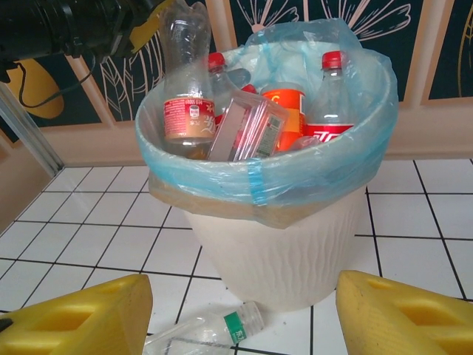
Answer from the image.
[request] Should the camera swing left or right to carry the red-labelled bottle seen at (327, 96) away from the centre of the view?
A: left
B: right
[reply] A
[request] If the arm drove the camera straight at either of the blue-green liner seen at (325, 174) or the orange bottle seen at (284, 103) at the same speed, which would leave more time to stop before impact?
A: the blue-green liner
B: the orange bottle
[reply] B
[request] From the camera's view, if the gripper moved a little leftward, would the space between it and the orange bottle seen at (284, 103) get smaller or larger?
A: larger
B: smaller
[reply] A
[request] Suppose two grippers wait at opposite side edges of the image. Which one, right or left, has the shorter reach to the blue-green liner seen at (325, 174)?
A: right
B: left
[reply] A
